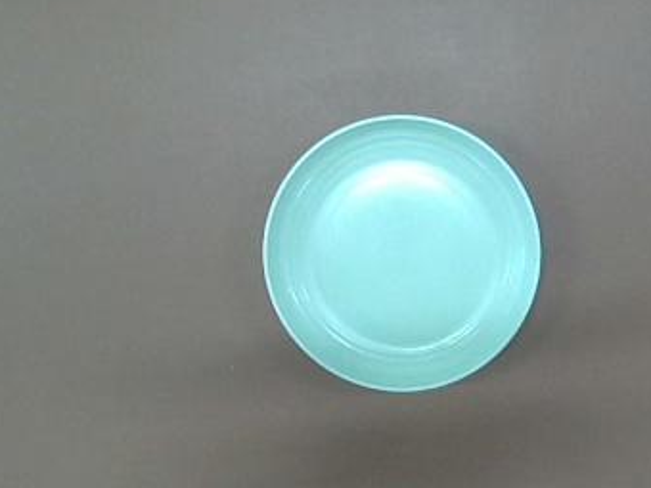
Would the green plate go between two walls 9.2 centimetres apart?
no
